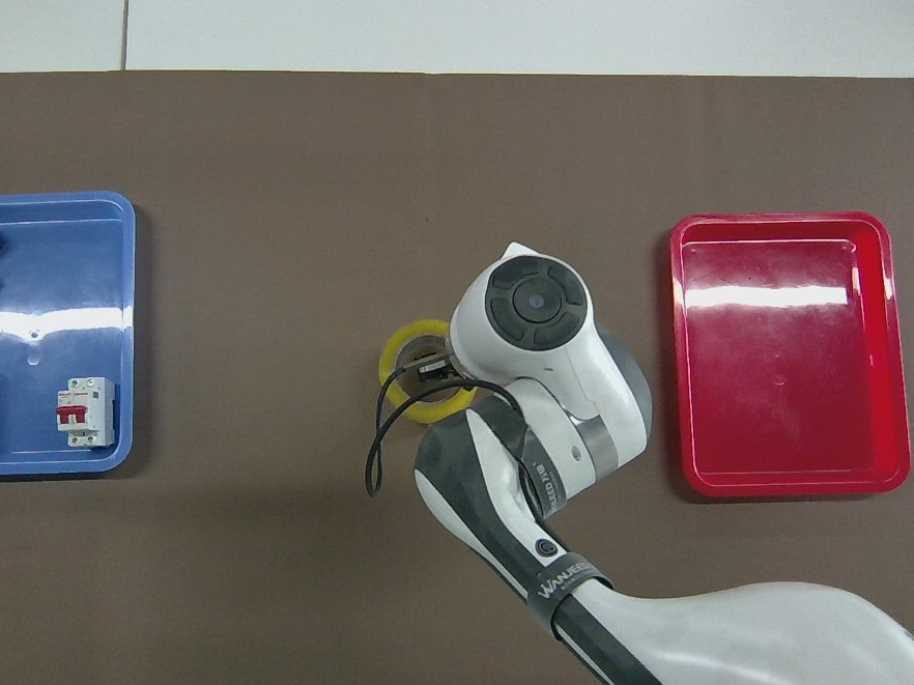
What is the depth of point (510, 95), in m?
0.89
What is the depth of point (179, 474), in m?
0.84
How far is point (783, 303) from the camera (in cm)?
85.9
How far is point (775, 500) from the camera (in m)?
0.84
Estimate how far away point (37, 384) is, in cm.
84.9
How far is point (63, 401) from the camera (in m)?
0.78
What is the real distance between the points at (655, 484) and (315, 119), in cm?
61.1
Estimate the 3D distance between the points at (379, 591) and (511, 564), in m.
0.41
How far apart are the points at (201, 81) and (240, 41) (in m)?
0.07
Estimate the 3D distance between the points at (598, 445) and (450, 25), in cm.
65.3
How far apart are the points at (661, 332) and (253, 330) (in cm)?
49.6
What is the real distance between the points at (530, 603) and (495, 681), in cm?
43.7
